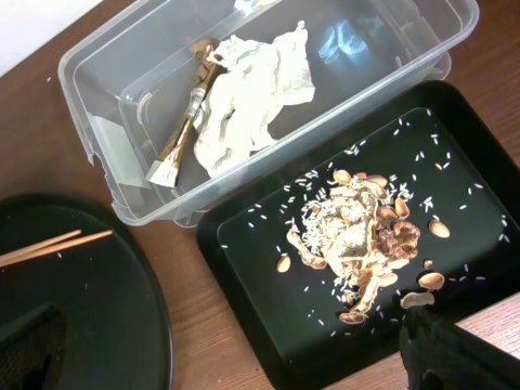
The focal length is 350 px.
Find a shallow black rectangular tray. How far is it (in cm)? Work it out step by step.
Location: (508, 248)
Endpoints: (235, 312), (514, 165)
Apparent size = √((514 − 235)² + (312 − 165)²) = 315 px
Real size ≈ 27.6 cm
Depth = focal length × real size / apparent size = 350 × 27.6 / 315 = 30.7 cm
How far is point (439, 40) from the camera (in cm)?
33.9
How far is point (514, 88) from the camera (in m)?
0.33
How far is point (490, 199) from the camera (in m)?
0.32
